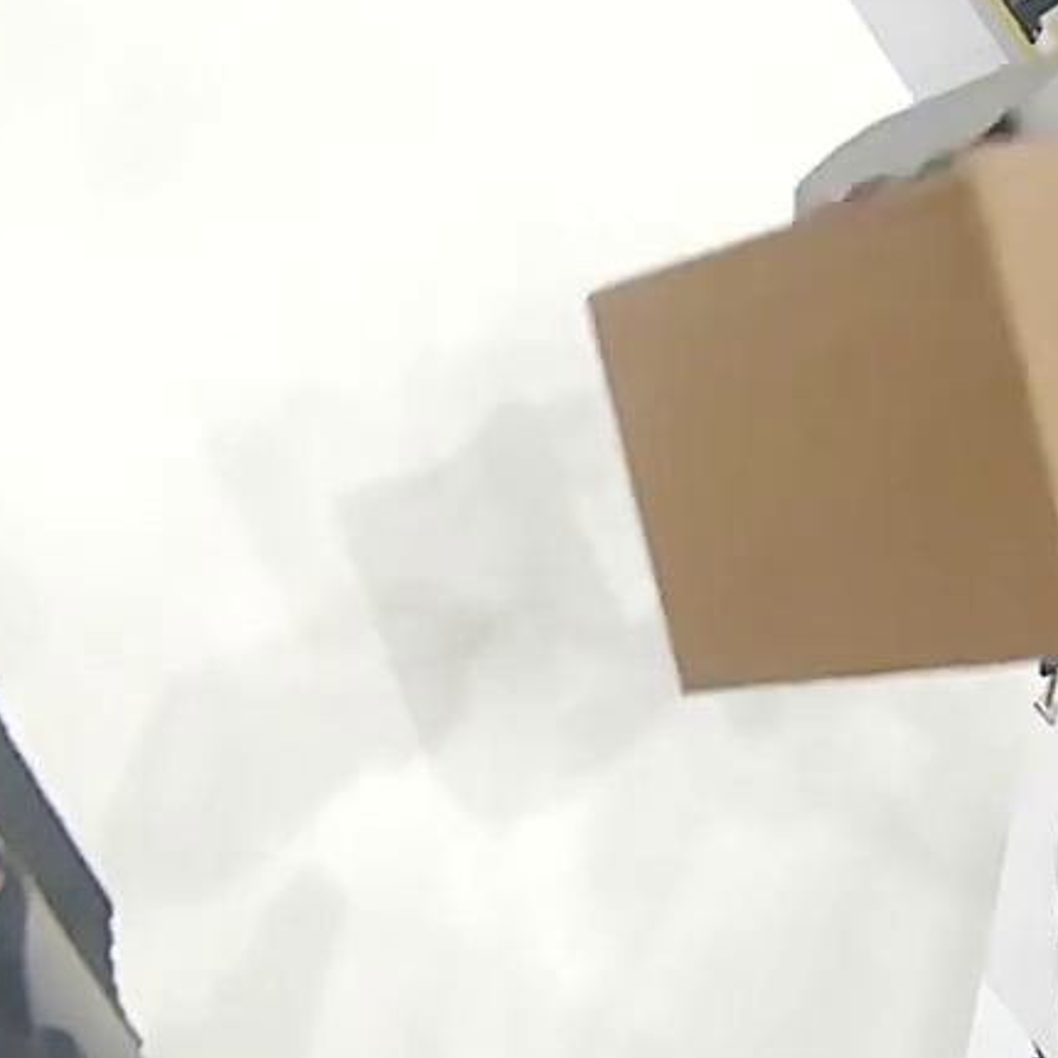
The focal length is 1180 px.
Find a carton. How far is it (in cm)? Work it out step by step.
Location: (911, 421)
Edge pixels: (855, 197), (967, 666)
Size in pixels = sqrt((967 - 855)^2 + (666 - 197)^2) = 482 px
Actual size: about 7.9 cm
Distance = focal length * actual size / size in pixels = 1180 * 7.9 / 482 = 19.3 cm
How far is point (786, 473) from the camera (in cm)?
20.7
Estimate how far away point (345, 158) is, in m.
0.350
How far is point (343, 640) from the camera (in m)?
0.296
